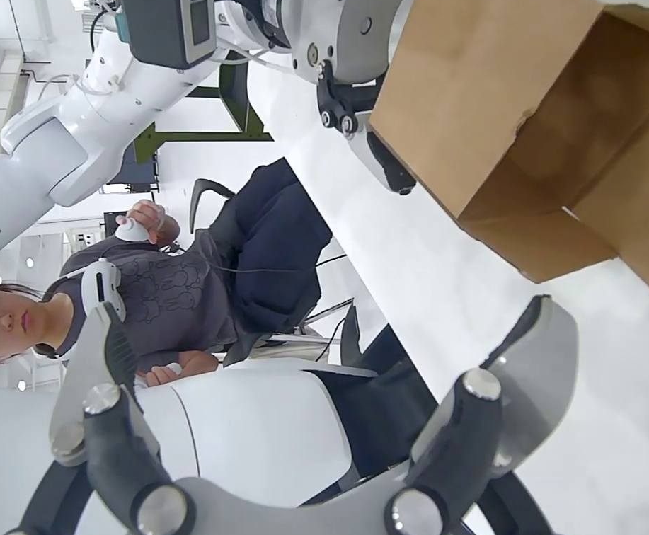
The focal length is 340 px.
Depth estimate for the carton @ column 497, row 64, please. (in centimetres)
Looks like 12.2 cm.
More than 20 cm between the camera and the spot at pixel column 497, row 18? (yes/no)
no
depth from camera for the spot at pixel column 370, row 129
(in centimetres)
Looks like 19.7 cm.
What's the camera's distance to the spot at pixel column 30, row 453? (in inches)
9.9 in.
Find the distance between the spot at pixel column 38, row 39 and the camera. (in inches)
The depth is 201.2 in.
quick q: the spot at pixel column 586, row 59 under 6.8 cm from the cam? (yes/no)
no
